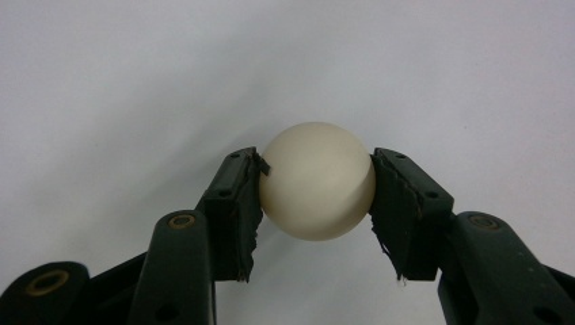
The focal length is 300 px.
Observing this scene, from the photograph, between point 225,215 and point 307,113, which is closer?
point 225,215

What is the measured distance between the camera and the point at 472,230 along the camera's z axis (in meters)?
0.07

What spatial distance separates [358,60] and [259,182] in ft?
0.33

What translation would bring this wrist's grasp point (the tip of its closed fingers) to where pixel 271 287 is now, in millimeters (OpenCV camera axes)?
(-17, 55, 33)

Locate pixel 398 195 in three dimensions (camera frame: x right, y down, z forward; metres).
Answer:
(0.030, 0.009, 0.081)

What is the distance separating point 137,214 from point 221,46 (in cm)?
10.0

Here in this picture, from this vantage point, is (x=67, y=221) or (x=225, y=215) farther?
(x=67, y=221)

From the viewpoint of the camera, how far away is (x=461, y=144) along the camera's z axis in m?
0.16

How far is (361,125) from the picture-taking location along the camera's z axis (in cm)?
15.7

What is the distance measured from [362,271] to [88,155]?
0.509 feet

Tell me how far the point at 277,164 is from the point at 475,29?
0.15m

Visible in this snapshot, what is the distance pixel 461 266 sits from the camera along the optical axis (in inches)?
2.43

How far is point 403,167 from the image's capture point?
87 mm

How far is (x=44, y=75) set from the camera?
0.16 m

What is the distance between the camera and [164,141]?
6.14 inches

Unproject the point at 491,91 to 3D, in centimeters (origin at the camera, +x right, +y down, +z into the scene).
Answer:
(11.1, -3.9, 15.9)

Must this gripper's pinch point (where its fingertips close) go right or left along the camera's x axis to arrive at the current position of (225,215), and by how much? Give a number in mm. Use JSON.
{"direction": "left", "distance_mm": 25}

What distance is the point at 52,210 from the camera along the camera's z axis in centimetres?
15.1

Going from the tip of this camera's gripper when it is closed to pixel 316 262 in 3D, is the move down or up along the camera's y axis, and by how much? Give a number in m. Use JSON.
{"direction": "down", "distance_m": 0.043}

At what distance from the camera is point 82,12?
165 millimetres

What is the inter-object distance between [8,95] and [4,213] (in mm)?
64

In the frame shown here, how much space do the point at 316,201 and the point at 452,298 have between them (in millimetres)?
41

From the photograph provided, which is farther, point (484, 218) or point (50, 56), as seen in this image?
point (50, 56)

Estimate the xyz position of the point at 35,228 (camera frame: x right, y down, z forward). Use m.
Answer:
(-0.130, 0.034, 0.150)

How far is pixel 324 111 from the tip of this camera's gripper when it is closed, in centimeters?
5.7
